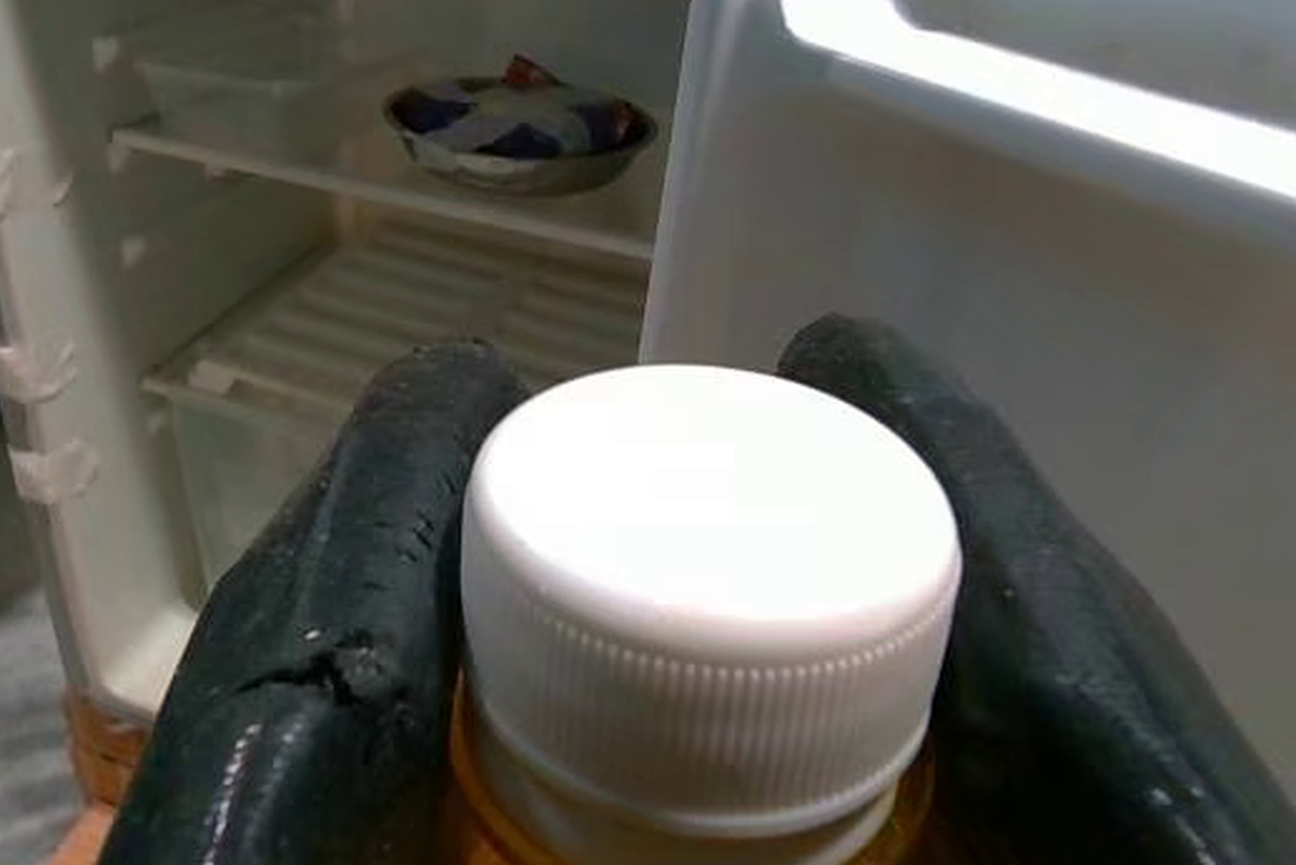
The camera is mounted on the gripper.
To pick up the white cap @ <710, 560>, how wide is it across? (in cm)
2.9 cm
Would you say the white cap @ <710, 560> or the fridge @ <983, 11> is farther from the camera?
the fridge
